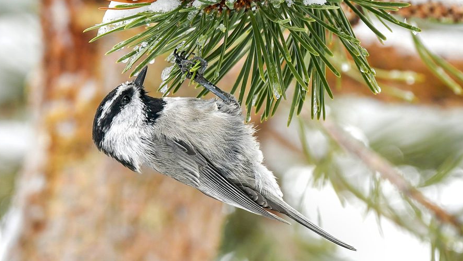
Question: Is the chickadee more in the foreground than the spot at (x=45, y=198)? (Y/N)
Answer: Y

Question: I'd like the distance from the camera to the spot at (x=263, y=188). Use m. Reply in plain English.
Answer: The depth is 0.262 meters.

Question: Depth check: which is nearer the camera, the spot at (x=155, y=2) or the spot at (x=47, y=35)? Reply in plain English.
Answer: The spot at (x=155, y=2).

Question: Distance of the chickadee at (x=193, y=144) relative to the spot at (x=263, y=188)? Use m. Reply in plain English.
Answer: Close to 0.033 meters.

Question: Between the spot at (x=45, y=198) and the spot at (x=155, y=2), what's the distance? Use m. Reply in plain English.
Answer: approx 0.176 meters

